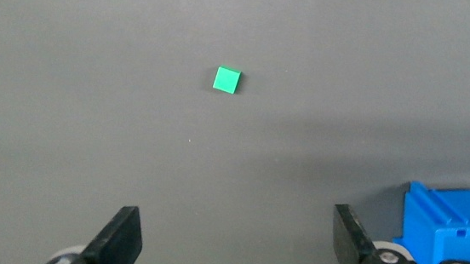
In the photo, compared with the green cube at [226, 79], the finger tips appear lower.
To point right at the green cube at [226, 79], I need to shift 1.7 inches left and 2.6 inches up.
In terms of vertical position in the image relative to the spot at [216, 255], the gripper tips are further up.
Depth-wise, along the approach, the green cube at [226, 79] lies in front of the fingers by 15.0 inches.
